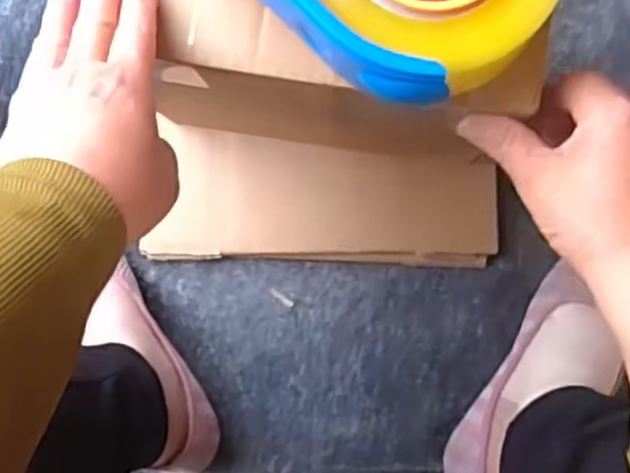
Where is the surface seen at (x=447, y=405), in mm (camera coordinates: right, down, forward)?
(115, 145, 640)

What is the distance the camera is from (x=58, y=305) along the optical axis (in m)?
0.300

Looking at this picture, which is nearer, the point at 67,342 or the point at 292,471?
the point at 67,342

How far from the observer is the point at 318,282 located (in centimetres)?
65.3

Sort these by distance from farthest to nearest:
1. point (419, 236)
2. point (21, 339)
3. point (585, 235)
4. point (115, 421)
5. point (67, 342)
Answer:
point (419, 236) > point (115, 421) > point (585, 235) > point (67, 342) > point (21, 339)

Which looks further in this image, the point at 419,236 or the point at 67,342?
the point at 419,236

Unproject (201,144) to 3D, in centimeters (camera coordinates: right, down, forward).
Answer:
(-9.9, -8.1, 63.9)

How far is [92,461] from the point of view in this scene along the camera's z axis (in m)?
0.512

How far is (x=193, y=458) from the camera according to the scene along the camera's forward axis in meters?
0.611

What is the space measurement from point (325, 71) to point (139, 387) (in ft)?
0.929

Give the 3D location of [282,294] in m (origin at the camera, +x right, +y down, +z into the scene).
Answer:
(-0.028, 0.050, 0.652)

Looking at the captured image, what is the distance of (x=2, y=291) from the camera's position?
277 mm

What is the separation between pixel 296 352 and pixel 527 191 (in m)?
0.315

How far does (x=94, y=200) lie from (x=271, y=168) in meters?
0.339

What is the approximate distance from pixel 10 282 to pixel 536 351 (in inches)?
16.42

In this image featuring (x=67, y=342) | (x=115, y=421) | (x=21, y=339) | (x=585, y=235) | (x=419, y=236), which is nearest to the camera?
(x=21, y=339)

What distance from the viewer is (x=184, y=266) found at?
25.81 inches

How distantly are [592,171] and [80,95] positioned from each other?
25.0 centimetres

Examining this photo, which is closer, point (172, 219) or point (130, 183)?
point (130, 183)

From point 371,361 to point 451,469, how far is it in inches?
4.31

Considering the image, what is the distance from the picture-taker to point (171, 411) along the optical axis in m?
0.594

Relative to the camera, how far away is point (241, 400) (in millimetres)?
654

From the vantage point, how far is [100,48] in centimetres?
36.6
